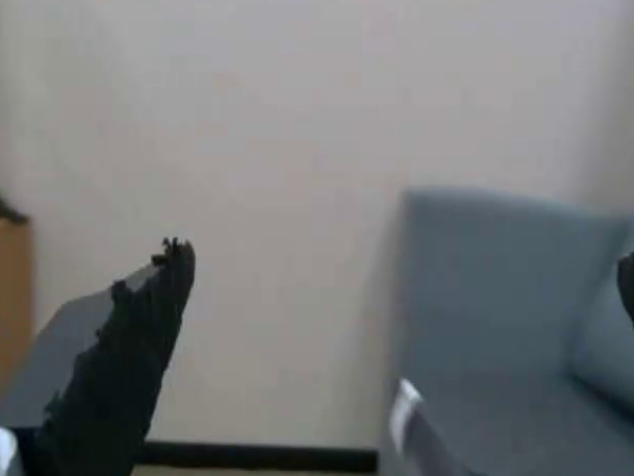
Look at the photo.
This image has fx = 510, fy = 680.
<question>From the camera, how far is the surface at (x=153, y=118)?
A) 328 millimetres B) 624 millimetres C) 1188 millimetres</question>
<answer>C</answer>
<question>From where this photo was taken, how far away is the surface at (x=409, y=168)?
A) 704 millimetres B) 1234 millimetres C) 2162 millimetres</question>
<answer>B</answer>
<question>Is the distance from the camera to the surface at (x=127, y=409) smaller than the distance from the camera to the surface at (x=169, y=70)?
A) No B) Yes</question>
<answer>B</answer>
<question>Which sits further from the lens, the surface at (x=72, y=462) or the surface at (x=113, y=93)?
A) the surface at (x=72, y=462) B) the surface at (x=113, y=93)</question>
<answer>B</answer>
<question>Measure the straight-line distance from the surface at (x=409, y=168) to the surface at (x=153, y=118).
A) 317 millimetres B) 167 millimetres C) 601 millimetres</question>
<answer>C</answer>
